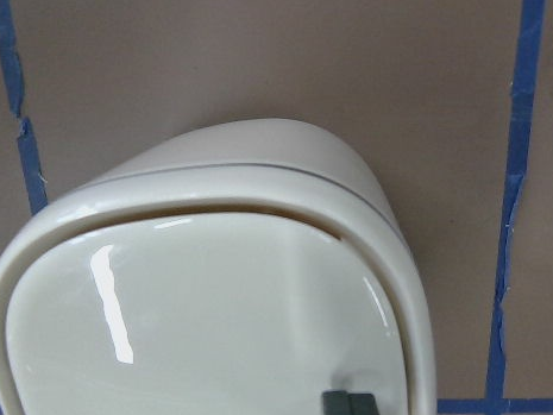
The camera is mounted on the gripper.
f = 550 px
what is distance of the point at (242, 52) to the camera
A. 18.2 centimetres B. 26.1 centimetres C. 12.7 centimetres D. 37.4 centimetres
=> B
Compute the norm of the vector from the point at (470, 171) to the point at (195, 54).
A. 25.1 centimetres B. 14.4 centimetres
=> B
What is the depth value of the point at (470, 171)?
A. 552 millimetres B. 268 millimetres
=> B
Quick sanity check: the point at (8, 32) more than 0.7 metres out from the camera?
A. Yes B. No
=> B
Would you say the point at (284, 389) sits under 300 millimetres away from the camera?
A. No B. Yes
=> B
